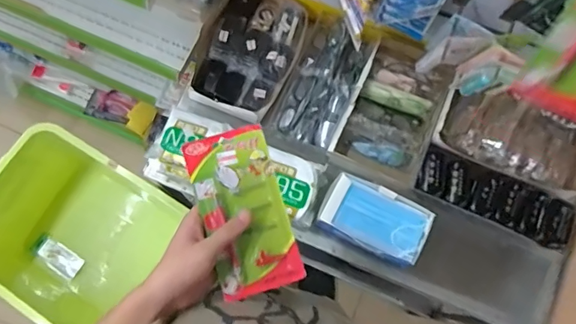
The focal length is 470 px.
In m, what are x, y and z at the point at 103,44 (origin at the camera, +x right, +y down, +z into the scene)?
(-0.426, -0.271, 1.043)

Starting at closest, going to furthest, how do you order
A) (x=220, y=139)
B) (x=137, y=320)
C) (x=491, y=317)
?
(x=137, y=320)
(x=220, y=139)
(x=491, y=317)

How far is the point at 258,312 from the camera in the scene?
52.0 centimetres

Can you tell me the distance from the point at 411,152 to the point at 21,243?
107.3 centimetres

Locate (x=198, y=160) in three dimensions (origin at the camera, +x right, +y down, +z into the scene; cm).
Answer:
(-10.7, -0.2, 54.8)

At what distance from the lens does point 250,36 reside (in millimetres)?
994

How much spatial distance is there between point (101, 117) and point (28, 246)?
508 millimetres

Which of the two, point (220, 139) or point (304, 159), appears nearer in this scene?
point (220, 139)

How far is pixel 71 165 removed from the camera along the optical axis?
4.231 feet

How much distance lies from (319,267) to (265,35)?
79.6 cm

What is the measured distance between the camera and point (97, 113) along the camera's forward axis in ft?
5.275

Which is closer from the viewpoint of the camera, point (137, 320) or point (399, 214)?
point (137, 320)

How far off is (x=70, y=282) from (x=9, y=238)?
204mm

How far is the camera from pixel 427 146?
91.0 centimetres

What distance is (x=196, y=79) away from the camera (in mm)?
984

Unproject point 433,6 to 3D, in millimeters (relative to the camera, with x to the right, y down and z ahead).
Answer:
(227, -246, 757)

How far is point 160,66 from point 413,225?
0.634 meters

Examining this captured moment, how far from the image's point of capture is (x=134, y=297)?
1.662ft

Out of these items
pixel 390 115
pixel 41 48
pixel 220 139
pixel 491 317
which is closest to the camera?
pixel 220 139

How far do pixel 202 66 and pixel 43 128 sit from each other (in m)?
0.439

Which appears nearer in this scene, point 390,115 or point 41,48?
point 390,115

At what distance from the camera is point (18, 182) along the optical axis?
1.144 metres

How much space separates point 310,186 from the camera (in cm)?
88.4
